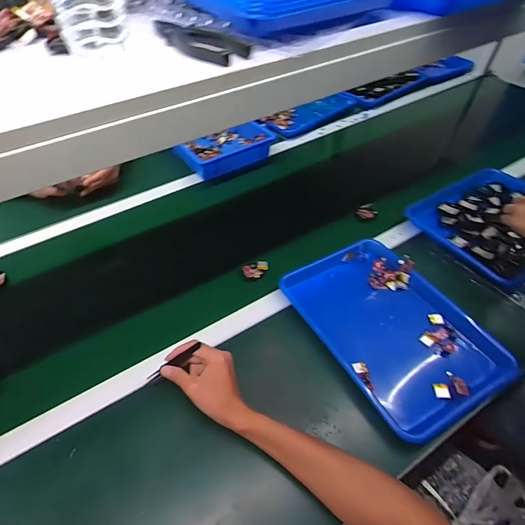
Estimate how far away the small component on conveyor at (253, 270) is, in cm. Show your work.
Edges: (242, 274), (268, 266)
Actual span ≈ 5.5 cm
Span in the image = √((268 - 242)² + (274 - 266)²) = 27 px
Focal length ≈ 350 px
Depth = focal length × actual span / span in the image = 350 × 5.5 / 27 = 71.3 cm
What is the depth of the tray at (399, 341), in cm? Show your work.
Edges: (335, 252), (466, 414)
Actual span ≈ 37.0 cm
Span in the image = √((466 - 335)² + (414 - 252)²) = 208 px
Depth = focal length × actual span / span in the image = 350 × 37.0 / 208 = 62.3 cm
